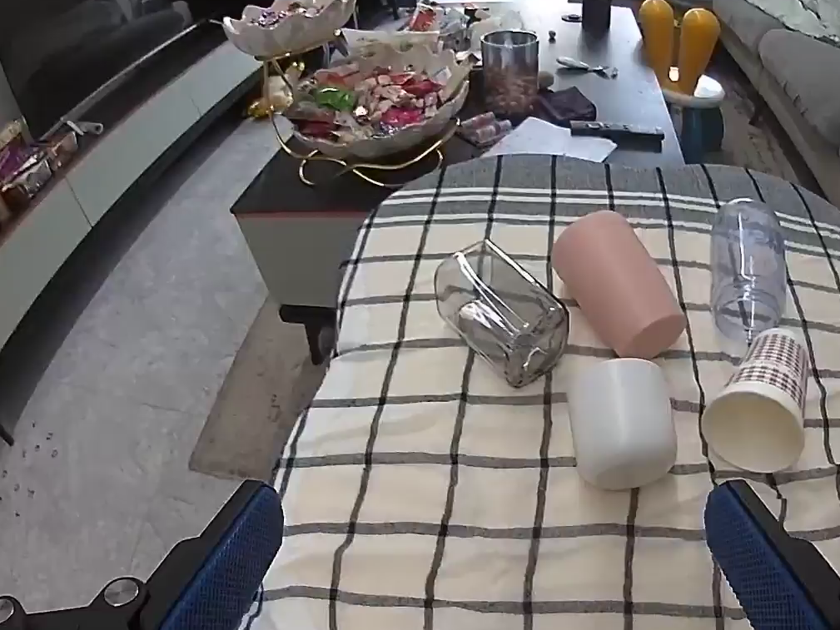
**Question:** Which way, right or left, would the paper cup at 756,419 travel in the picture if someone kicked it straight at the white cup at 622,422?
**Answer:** left

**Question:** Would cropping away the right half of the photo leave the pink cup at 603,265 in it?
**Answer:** no

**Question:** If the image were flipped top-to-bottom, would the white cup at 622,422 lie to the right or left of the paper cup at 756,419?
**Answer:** left

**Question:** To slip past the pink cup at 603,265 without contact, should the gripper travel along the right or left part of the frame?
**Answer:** left

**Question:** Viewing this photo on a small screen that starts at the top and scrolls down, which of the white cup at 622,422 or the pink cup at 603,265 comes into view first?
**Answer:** the pink cup

